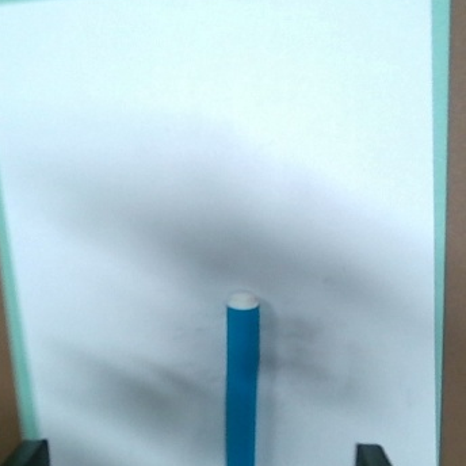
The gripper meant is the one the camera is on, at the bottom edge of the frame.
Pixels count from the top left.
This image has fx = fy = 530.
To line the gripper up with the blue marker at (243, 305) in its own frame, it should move 1.2 cm right and 3.0 cm up.
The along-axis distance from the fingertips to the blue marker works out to 9.4 cm.
